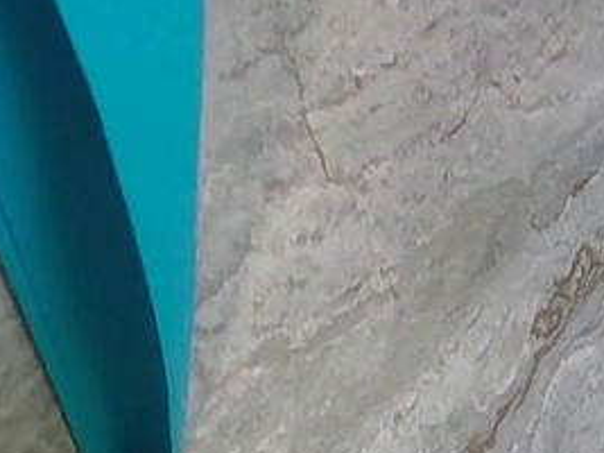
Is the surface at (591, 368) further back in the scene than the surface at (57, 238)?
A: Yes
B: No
A
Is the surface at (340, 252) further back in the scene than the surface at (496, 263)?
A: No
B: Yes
A
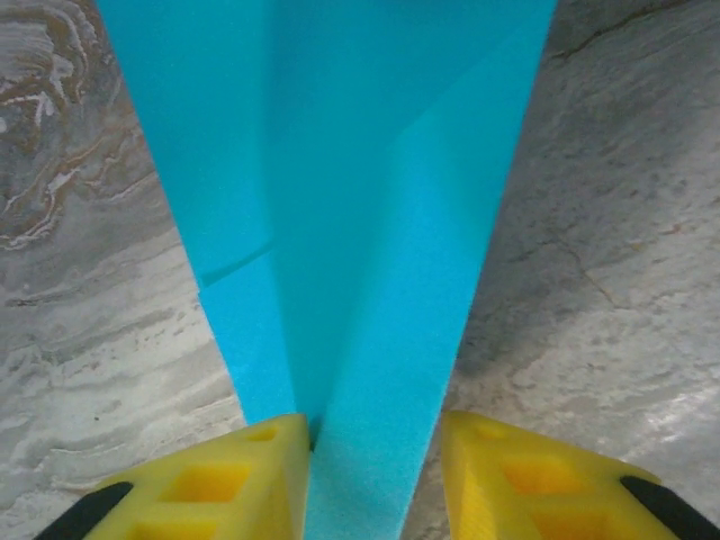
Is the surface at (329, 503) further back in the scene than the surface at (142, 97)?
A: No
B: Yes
A
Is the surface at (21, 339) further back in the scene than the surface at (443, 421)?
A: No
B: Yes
B
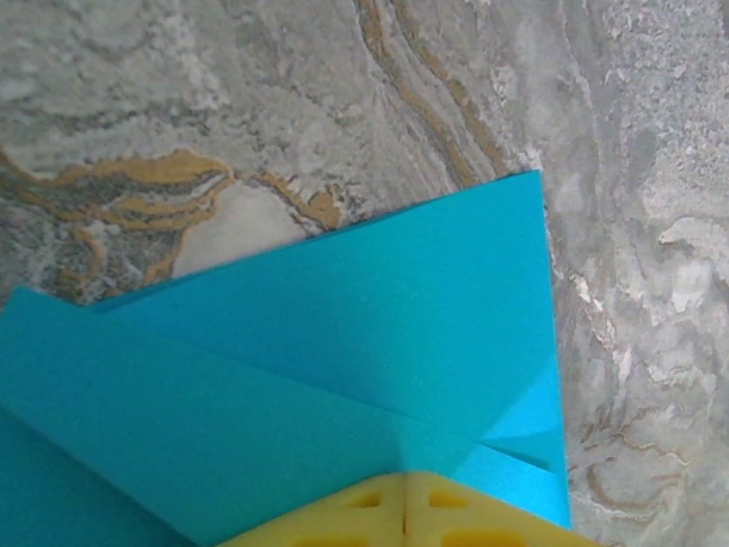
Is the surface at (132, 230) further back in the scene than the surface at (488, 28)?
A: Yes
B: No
B
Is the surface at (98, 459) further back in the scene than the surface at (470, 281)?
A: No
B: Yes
A
